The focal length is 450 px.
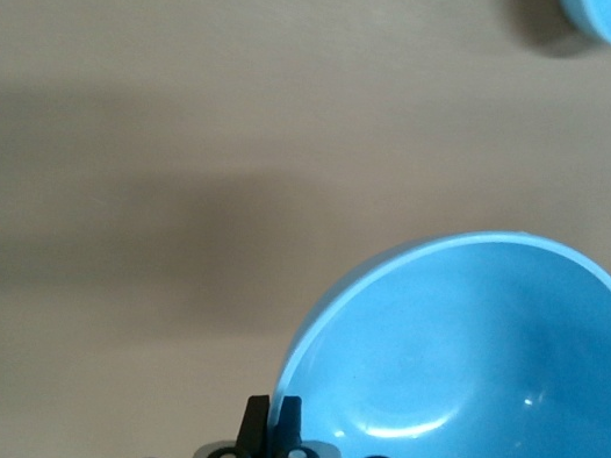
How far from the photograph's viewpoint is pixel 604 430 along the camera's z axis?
0.494 feet

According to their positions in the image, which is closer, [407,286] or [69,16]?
[407,286]

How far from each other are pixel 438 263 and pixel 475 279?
0.62 inches

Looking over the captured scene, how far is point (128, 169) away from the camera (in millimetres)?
323

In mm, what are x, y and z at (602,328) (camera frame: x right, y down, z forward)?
(99, 33, 148)

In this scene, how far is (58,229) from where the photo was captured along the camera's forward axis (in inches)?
12.90

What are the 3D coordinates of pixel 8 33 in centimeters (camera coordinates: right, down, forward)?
(-18.2, -12.0, 27.9)

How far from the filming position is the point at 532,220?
0.412 meters

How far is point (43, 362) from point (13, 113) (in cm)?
19.9

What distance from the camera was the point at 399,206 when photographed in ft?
1.241

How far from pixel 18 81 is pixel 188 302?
0.643ft

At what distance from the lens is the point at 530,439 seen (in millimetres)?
167

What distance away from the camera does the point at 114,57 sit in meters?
0.296

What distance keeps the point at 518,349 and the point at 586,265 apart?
1.96 inches

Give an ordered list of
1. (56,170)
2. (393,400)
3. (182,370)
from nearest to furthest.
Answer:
1. (393,400)
2. (56,170)
3. (182,370)

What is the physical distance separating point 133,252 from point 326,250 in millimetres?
155

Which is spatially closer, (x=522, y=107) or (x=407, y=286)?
(x=407, y=286)

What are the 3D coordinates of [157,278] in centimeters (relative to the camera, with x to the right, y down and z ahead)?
(-11.8, 4.0, 35.7)

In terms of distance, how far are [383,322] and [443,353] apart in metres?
0.029

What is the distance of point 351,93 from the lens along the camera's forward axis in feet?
1.104

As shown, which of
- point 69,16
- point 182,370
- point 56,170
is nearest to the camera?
point 69,16

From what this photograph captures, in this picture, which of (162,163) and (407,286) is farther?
(162,163)

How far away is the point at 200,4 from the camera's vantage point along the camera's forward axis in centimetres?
29.6
